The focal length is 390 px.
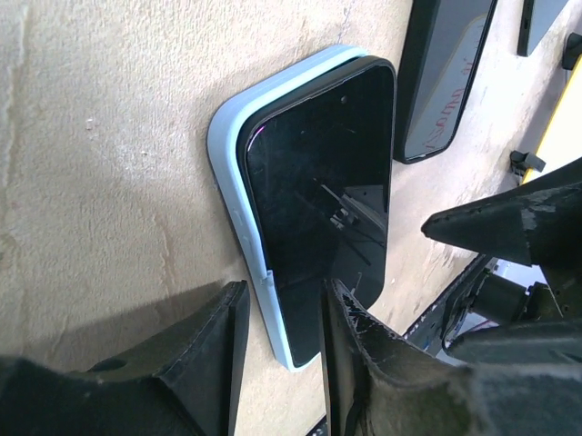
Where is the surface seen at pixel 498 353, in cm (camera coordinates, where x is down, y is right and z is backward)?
(5.1, 7.8, -14.2)

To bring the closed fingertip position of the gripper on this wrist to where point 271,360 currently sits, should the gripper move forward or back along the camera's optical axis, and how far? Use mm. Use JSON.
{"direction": "forward", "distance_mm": 55}

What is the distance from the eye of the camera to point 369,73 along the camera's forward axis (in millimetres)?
135

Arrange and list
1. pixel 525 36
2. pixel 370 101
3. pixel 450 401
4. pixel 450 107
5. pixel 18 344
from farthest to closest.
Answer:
pixel 525 36
pixel 450 107
pixel 370 101
pixel 18 344
pixel 450 401

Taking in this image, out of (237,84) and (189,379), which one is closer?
(189,379)

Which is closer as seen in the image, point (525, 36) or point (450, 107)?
point (450, 107)

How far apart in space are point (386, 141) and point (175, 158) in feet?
0.29

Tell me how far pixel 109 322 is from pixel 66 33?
0.259 feet

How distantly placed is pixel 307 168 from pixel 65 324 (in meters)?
0.09

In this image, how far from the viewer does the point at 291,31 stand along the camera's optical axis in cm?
12.9

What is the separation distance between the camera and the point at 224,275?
0.492 ft

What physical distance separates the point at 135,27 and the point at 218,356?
8.2cm

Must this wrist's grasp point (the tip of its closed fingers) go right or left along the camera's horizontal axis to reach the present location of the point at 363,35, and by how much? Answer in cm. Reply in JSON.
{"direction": "right", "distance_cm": 3.2}

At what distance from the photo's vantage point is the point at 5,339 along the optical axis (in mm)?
98

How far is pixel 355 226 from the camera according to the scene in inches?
6.92

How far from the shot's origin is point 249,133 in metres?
0.11

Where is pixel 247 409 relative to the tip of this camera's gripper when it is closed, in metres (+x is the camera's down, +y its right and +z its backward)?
(0.074, -0.021, -0.056)

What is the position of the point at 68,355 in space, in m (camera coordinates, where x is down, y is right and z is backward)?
(0.039, -0.063, -0.112)

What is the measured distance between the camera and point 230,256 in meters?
0.15

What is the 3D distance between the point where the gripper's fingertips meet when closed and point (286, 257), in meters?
0.01

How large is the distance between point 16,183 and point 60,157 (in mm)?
10

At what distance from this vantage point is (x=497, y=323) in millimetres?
522

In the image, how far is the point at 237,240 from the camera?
14.8cm

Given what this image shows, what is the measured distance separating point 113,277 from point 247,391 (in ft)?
0.37

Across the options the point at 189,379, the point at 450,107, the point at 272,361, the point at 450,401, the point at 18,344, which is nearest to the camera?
the point at 450,401

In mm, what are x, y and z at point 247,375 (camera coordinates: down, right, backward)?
(77, -21, -191)
